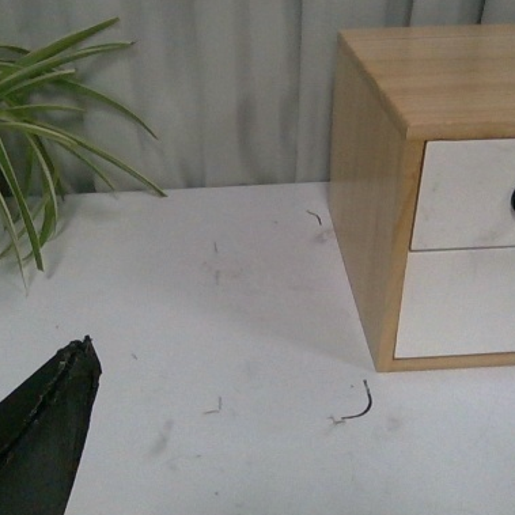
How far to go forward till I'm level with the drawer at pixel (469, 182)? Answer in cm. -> 22.1 cm
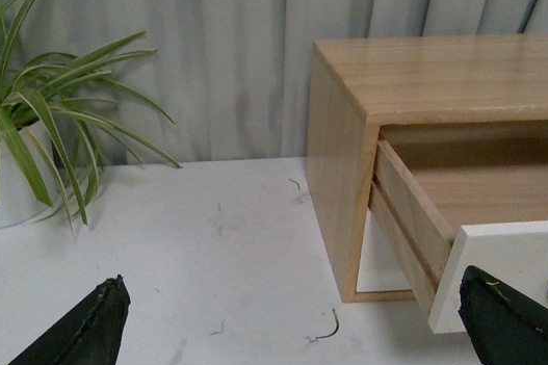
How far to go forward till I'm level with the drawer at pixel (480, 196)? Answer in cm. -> 22.3 cm
